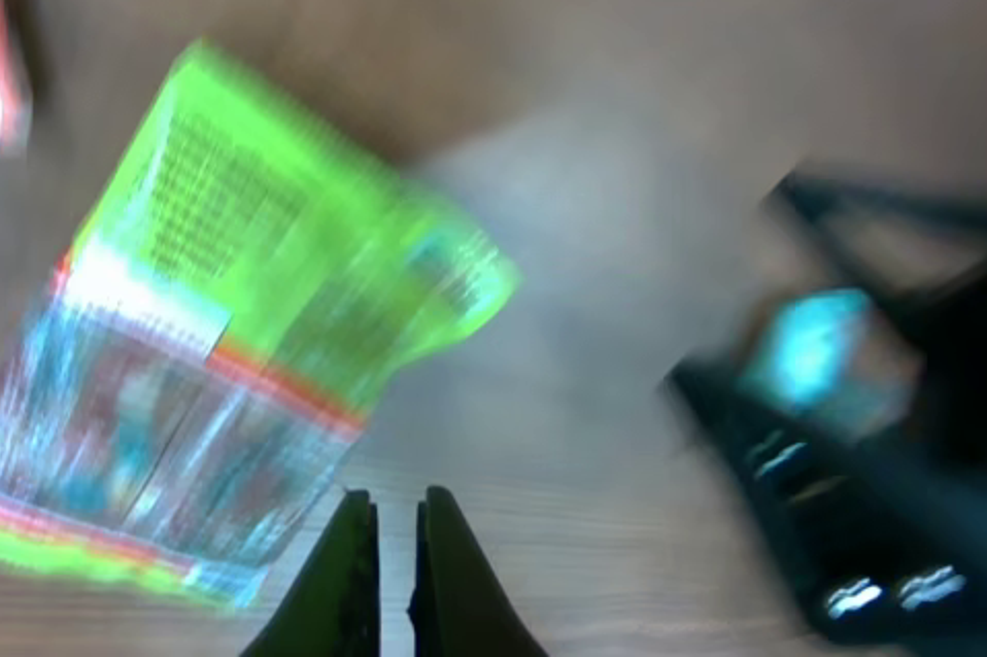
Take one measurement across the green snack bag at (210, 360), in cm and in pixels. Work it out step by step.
Real size ≈ 18.9 cm
Endpoints: (54, 574), (362, 153)
Size in the image = √((362 − 54)² + (574 − 153)²) = 522 px
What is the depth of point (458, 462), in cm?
32.6
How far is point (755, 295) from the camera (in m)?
0.404
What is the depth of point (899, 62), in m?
0.394
